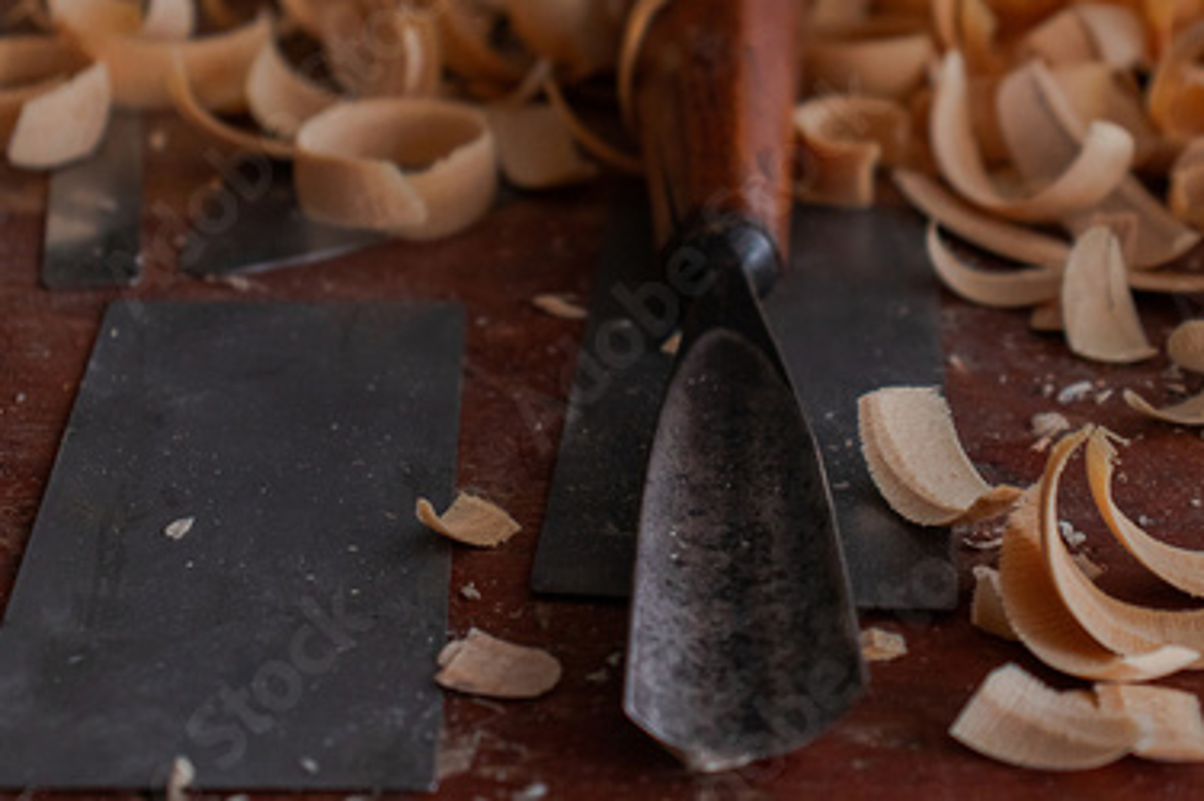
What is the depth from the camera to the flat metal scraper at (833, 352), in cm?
53.2
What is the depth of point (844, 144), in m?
0.592
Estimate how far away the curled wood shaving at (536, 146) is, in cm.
59.8
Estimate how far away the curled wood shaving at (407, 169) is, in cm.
57.7
